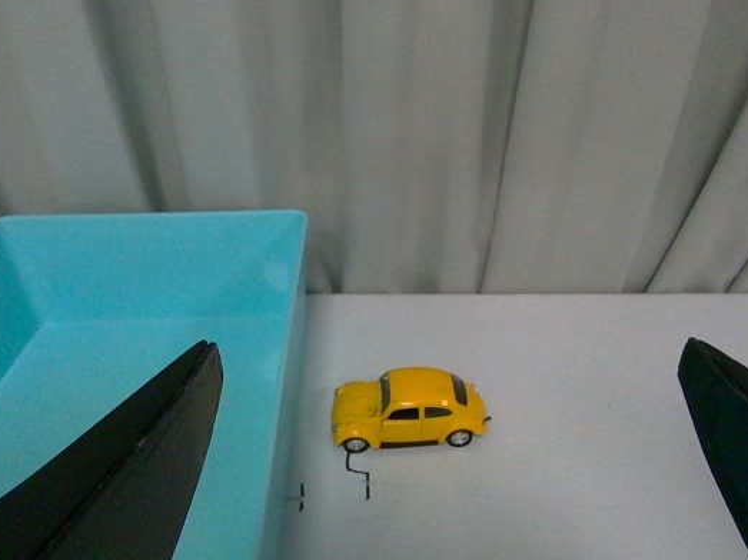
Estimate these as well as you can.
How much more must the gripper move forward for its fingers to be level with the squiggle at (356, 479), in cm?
Roughly 15.9 cm ahead of the tips.
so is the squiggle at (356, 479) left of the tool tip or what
Yes.
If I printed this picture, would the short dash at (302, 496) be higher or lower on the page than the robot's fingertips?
The short dash at (302, 496) is lower in the picture.
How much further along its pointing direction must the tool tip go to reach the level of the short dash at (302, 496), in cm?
14.6 cm along the approach axis.
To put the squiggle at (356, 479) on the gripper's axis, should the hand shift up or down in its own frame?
It's down.
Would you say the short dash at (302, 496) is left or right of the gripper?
Easy: left.
